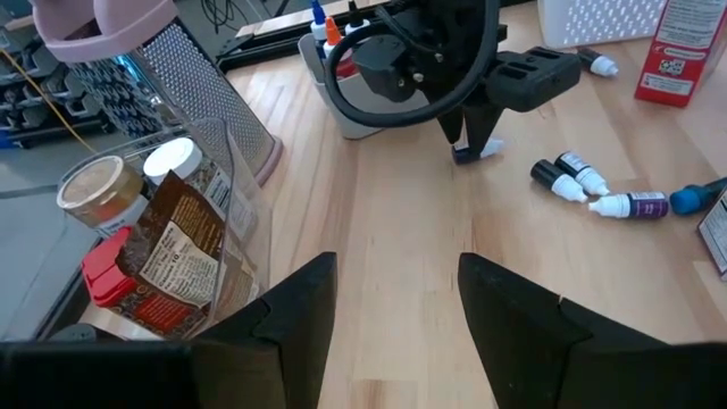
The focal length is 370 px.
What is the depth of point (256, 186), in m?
0.362
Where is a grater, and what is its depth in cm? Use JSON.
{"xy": [148, 73], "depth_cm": 31.0}
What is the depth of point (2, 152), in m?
2.820
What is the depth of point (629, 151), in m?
0.311
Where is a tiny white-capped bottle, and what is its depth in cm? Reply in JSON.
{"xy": [549, 175], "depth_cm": 29.9}
